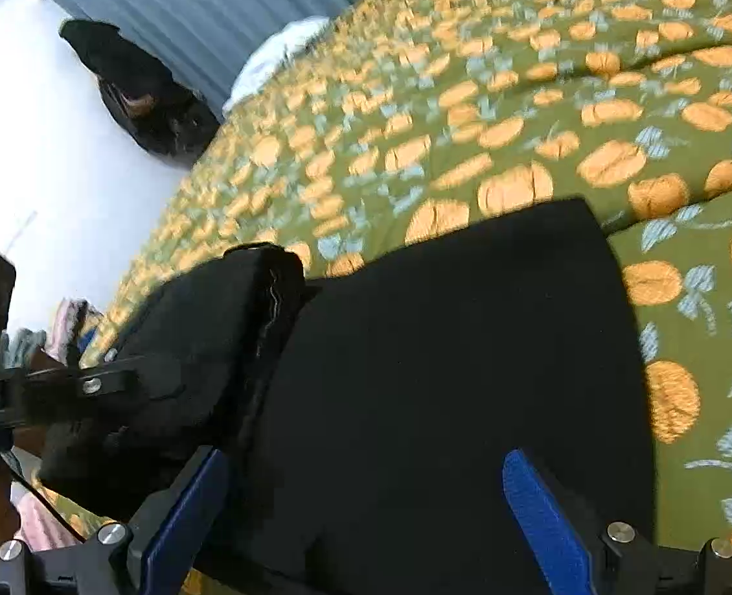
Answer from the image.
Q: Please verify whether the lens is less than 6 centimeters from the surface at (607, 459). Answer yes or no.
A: No
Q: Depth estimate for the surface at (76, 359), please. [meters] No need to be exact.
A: I'd say 1.36 meters.
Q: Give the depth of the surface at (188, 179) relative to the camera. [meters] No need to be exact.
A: The surface at (188, 179) sits about 0.96 meters away.
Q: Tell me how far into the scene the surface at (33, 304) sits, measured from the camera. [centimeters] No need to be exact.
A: Roughly 144 centimeters.
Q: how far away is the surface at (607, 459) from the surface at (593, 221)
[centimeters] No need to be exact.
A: 10 centimeters
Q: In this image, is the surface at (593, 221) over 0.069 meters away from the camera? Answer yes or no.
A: Yes
